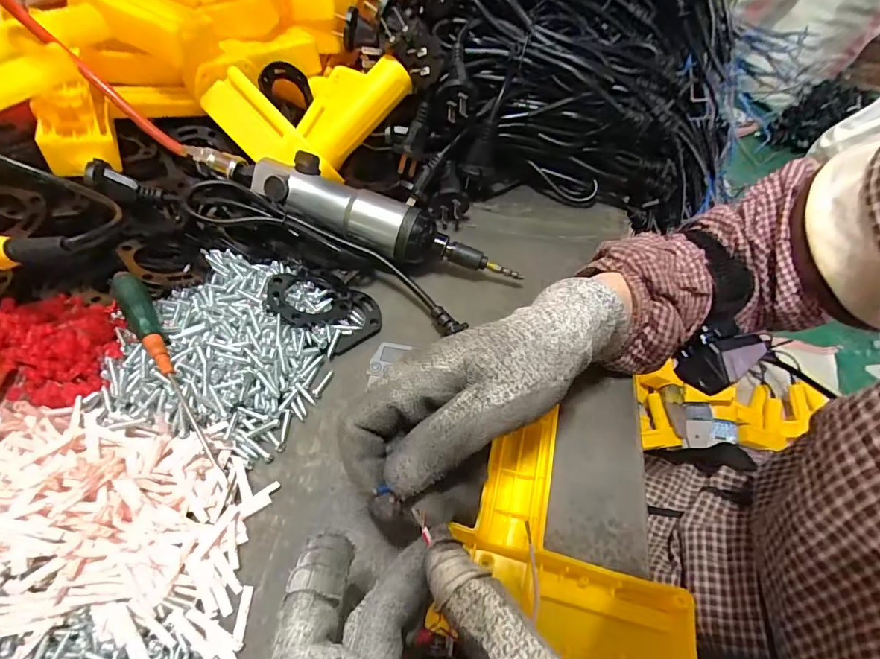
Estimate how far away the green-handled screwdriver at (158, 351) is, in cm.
25.5
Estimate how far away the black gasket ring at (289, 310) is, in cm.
31.4
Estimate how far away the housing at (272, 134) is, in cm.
36.3
